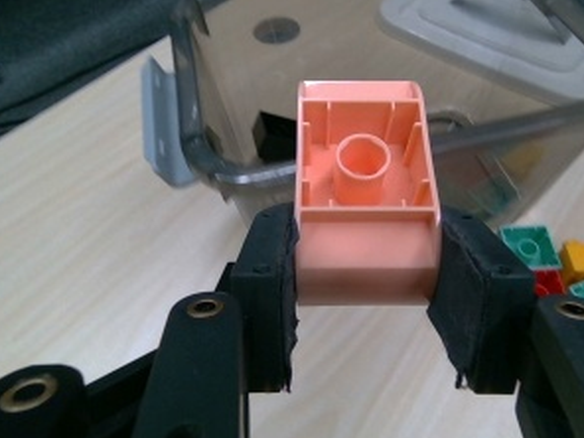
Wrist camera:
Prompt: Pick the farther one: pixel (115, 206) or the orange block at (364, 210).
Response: pixel (115, 206)

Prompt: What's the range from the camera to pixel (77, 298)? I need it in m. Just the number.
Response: 0.299

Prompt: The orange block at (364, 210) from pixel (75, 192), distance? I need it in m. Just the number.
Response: 0.316

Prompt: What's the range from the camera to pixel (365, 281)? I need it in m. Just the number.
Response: 0.097

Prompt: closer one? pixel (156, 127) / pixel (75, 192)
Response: pixel (156, 127)

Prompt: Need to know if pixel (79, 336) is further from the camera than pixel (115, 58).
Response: no

